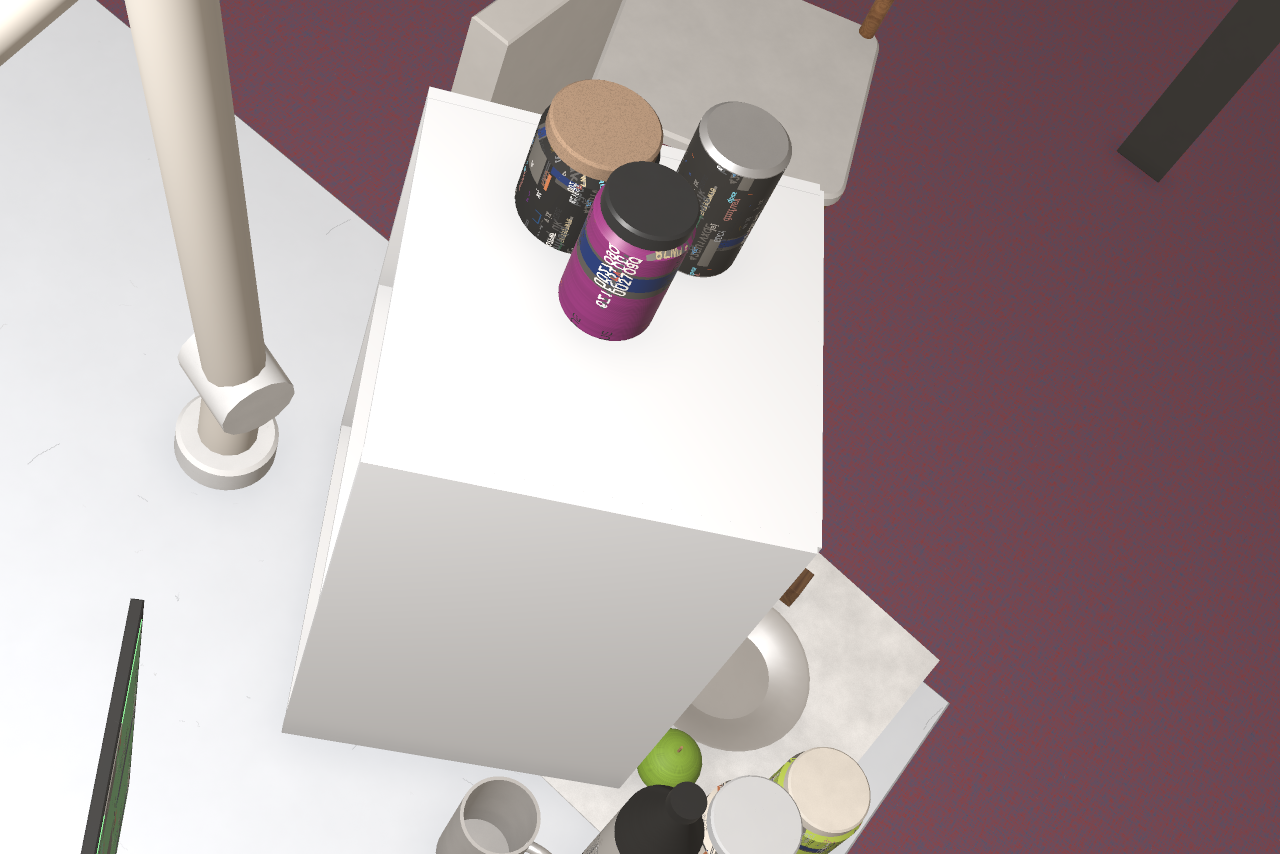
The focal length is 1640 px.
Before the grasp: does the jar at (629, 250) fit within a 1.6 inches grip aperture? Reply YES or NO.
NO.

Of the jar at (629, 250) and the bottle, which is a longer way from the camera? Use a full sentence.
Between the jar at (629, 250) and the bottle, the greater distance from the camera belongs to the bottle.

How long is the jar at (629, 250) please? Round it. Tell me briefly.
End to end, the jar at (629, 250) spans about 5 inches.

What's the 3D distance the bottle at (656, 823) to the jar at (629, 250)? Round it. Reply in plain English.
Straight-line distance, the bottle at (656, 823) to the jar at (629, 250): 19 inches.

